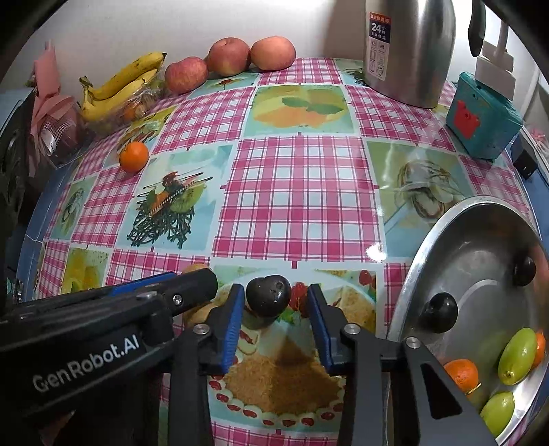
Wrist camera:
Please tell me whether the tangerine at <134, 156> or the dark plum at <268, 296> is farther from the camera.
The tangerine sits farther back.
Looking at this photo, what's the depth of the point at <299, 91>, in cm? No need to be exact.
The camera is 22 cm from the point at <299, 91>.
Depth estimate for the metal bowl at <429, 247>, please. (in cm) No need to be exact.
Close to 10 cm.
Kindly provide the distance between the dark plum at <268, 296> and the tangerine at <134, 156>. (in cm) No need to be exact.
They're about 22 cm apart.
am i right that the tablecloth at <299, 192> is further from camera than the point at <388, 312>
yes
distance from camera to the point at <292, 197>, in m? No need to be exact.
The camera is 0.16 m from the point at <292, 197>.
